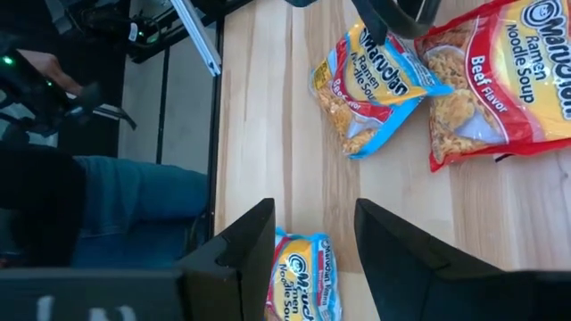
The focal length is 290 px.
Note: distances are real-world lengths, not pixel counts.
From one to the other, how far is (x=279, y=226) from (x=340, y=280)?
0.100 meters

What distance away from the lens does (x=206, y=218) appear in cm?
44.1

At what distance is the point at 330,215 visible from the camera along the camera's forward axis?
0.333 metres

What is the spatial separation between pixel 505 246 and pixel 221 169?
36.0 centimetres

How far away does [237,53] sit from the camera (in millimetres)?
479

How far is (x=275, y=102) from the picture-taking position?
412 mm

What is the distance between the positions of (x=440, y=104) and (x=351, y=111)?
8.2 cm

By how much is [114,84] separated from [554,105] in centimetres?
280.3

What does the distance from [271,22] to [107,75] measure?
8.080 ft

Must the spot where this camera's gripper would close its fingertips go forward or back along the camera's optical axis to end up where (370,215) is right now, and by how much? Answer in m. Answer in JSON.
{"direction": "back", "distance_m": 0.021}

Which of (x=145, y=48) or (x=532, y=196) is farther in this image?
(x=145, y=48)

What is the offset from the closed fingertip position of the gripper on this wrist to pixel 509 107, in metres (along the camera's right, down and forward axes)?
(0.157, -0.060, 0.107)

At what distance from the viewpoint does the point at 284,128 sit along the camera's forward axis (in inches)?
15.50

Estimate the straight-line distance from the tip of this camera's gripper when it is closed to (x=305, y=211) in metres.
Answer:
0.247

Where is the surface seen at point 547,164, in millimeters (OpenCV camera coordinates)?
(207, 2, 229)

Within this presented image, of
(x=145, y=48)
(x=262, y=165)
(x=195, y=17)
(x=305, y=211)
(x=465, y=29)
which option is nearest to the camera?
(x=465, y=29)

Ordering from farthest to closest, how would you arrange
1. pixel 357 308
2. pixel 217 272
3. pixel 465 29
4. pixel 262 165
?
pixel 262 165, pixel 357 308, pixel 465 29, pixel 217 272

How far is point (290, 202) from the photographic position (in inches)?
14.47

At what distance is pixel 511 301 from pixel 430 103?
25.3 cm

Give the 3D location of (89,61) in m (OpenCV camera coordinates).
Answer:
(-1.589, -0.800, 2.256)

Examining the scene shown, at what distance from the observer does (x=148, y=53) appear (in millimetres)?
617

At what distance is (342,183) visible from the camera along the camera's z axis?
13.06 inches

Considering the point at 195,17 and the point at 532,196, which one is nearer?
the point at 532,196

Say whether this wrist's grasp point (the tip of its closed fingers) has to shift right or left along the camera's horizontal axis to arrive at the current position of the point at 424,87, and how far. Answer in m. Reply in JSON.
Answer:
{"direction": "right", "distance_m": 0.101}

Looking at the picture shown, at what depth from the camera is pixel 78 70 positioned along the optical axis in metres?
2.173

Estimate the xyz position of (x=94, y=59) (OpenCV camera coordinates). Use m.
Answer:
(-1.572, -0.824, 2.284)

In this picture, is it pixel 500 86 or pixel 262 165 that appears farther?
pixel 262 165
